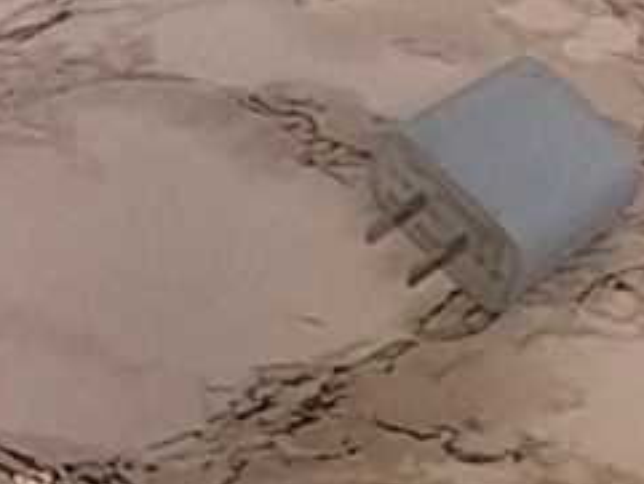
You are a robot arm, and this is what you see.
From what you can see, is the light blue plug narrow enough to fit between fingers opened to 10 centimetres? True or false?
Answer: true
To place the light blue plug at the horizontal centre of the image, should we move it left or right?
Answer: left
